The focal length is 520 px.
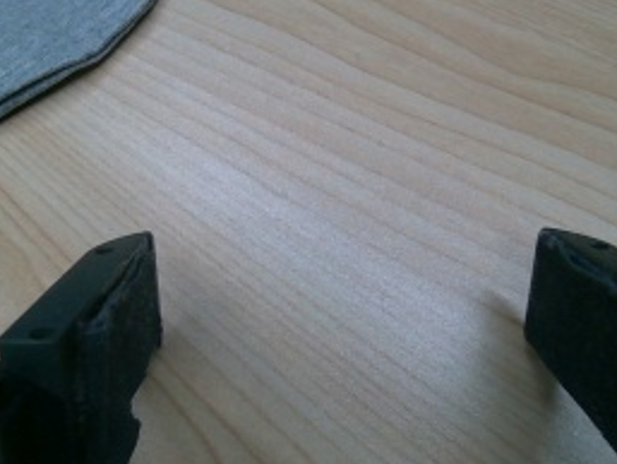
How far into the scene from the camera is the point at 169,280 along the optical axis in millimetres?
111

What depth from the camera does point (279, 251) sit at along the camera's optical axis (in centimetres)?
11.3

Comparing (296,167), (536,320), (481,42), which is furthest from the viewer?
(481,42)

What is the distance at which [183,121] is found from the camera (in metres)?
0.13

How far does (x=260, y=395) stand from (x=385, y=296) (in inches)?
1.26

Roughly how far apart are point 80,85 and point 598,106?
13.5 centimetres

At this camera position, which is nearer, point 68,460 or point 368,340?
point 68,460

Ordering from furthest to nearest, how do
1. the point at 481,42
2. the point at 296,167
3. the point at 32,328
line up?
the point at 481,42 → the point at 296,167 → the point at 32,328

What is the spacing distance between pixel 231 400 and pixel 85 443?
0.04 metres

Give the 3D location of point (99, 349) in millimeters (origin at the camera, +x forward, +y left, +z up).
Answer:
(64, 26, -14)

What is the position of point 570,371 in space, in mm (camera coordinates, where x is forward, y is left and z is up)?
(80, -40, -21)

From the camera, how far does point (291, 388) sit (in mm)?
100

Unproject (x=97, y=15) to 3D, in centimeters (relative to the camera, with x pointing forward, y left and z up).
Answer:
(14.7, 6.1, 6.2)

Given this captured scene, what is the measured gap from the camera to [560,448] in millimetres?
95

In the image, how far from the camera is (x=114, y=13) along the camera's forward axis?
14.7 centimetres

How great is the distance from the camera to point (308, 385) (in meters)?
0.10

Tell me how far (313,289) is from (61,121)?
78 millimetres

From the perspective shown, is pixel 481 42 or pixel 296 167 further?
pixel 481 42

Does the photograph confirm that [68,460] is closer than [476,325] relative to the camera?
Yes

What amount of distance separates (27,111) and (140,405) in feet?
0.27

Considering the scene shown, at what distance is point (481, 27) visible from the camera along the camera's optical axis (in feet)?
0.48

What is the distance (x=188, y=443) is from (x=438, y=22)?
126 millimetres

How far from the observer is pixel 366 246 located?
4.49 inches
